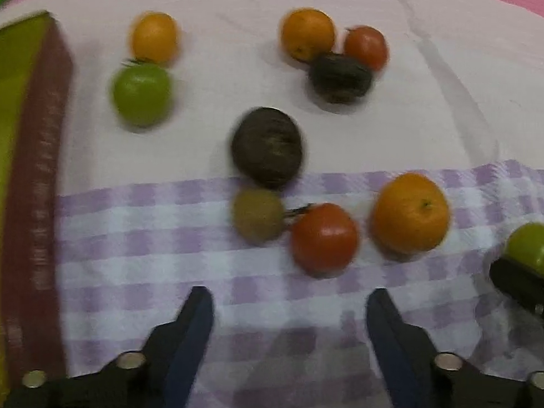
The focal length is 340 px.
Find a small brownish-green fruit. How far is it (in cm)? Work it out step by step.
Position in the image: (258, 215)
Edges: (258, 188), (258, 244)
Size in pixels = 244 - 188 = 56 px
True size ≈ 2.6 cm
Depth = focal length · true size / size in pixels = 340 · 2.6 / 56 = 15.8 cm
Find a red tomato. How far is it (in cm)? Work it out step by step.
Position in the image: (324, 238)
Edges: (319, 204), (329, 275)
Size in pixels = √((329 - 319)² + (275 - 204)²) = 72 px
True size ≈ 3.2 cm
Depth = focal length · true size / size in pixels = 340 · 3.2 / 72 = 15.1 cm
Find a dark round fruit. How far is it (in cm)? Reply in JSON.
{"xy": [267, 146], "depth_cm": 15.4}
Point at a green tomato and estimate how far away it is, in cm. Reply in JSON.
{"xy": [140, 94], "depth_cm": 16.2}
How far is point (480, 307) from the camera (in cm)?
16.3
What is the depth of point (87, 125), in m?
0.18
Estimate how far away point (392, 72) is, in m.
0.22
